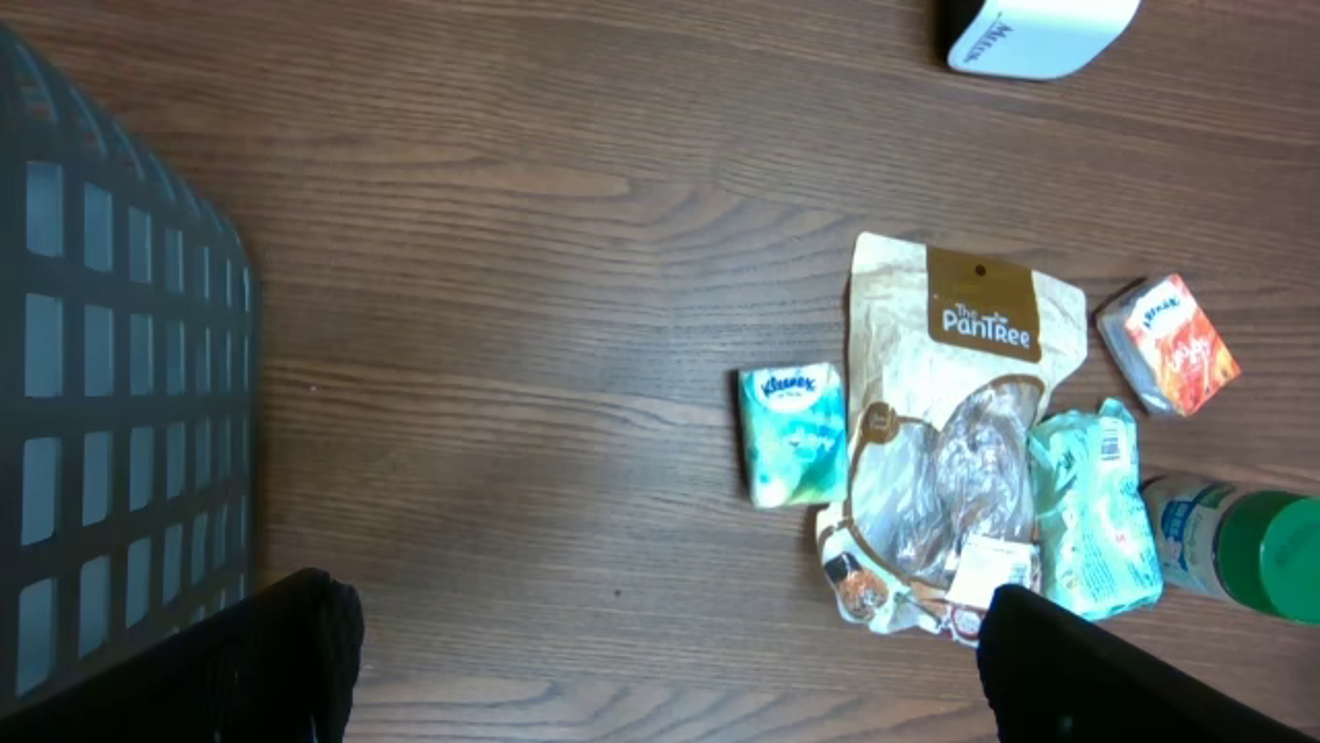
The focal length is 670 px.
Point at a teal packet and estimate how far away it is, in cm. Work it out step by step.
Location: (1102, 578)
Edges: (1071, 412), (1108, 615)
Apparent size = √((1108 - 1071)² + (615 - 412)²) = 206 px
Physical size ≈ 11.9 cm
Depth = focal length × physical size / apparent size = 670 × 11.9 / 206 = 38.7 cm
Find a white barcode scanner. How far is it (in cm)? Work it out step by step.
Location: (1028, 40)
Edges: (955, 40), (1112, 40)
Apparent size = 1112 - 955 = 157 px
Physical size ≈ 8.8 cm
Depth = focal length × physical size / apparent size = 670 × 8.8 / 157 = 37.6 cm
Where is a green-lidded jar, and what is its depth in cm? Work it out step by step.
Location: (1234, 533)
Edges: (1223, 597), (1243, 487)
Apparent size = √((1243 - 1223)² + (597 - 487)²) = 112 px
Physical size ≈ 6.1 cm
Depth = focal length × physical size / apparent size = 670 × 6.1 / 112 = 36.5 cm
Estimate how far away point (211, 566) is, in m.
0.266
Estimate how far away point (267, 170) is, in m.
0.354
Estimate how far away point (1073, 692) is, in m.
0.075
